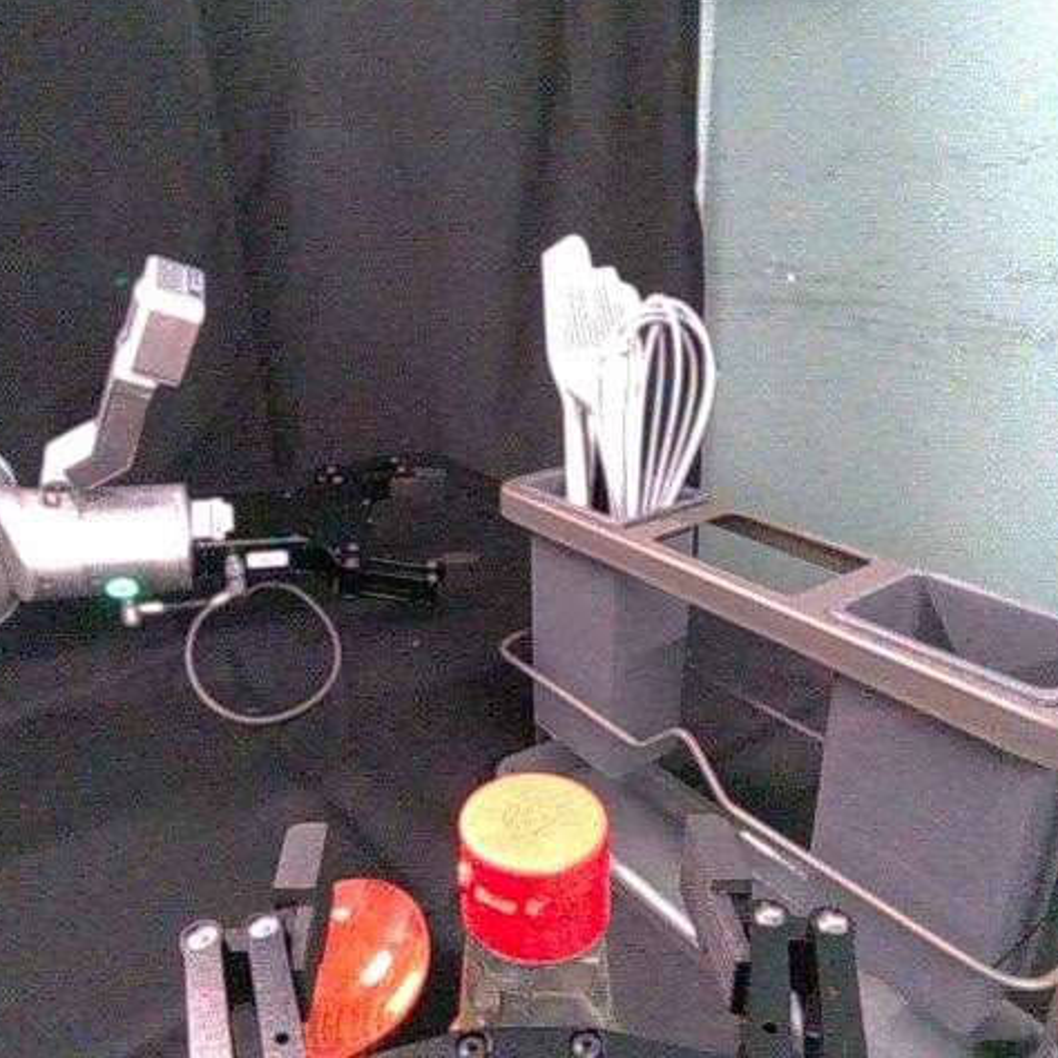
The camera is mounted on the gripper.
Any idea how wide the red cap is? I need it in inches. Digits only. -> 1.1
